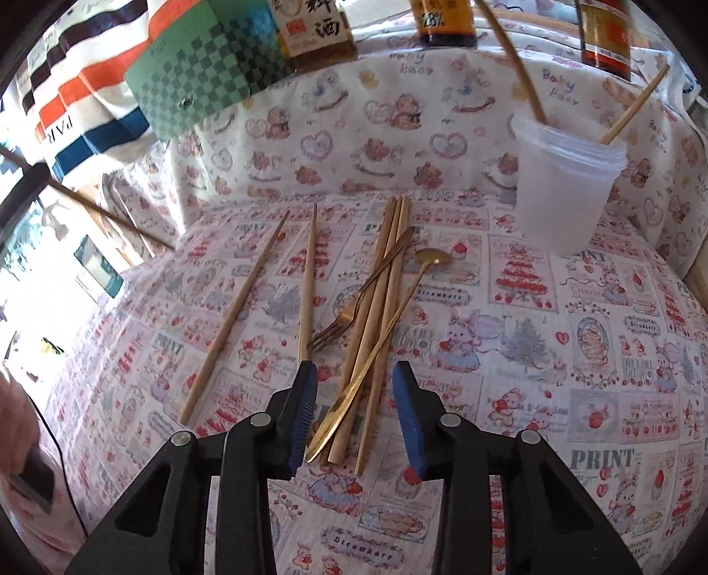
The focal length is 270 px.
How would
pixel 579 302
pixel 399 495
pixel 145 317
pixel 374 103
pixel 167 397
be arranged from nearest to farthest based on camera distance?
1. pixel 399 495
2. pixel 579 302
3. pixel 167 397
4. pixel 374 103
5. pixel 145 317

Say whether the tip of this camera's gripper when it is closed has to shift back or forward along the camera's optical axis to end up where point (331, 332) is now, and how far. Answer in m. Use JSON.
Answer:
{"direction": "forward", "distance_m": 0.053}

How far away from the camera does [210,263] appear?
0.914ft

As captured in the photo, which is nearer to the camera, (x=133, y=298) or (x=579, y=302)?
(x=579, y=302)

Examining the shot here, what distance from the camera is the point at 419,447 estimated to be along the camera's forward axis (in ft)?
0.230

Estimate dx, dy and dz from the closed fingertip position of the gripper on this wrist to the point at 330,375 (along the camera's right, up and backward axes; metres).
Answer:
(-0.016, -0.011, -0.035)

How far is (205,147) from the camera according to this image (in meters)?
0.269

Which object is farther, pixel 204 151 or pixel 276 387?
pixel 204 151

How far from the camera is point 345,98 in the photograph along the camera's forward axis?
0.202 meters

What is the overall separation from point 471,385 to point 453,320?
0.149 ft

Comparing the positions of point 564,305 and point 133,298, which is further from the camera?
point 133,298

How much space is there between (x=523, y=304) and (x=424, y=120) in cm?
17.9

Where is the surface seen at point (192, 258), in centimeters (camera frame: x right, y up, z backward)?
(-20.5, 5.0, -30.0)

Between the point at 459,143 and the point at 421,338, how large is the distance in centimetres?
18.4

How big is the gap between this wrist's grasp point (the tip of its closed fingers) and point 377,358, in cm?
3.3

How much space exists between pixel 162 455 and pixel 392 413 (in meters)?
0.117

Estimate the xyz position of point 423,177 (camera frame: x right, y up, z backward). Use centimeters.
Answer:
(7.1, 12.4, -25.3)

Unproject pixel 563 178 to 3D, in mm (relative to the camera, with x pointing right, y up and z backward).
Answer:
(138, 79, -126)

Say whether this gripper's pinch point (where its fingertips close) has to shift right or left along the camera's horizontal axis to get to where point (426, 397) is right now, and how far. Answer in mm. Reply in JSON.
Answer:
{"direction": "right", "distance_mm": 25}

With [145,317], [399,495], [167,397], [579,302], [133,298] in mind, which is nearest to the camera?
[399,495]

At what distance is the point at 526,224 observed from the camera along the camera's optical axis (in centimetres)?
18.8

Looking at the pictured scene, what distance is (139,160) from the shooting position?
308 mm

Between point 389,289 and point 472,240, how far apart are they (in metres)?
0.086

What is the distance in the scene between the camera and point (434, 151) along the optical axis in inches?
8.90

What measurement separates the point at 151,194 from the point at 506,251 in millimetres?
550

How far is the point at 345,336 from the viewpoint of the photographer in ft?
0.589

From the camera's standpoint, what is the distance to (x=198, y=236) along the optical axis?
33.5 centimetres
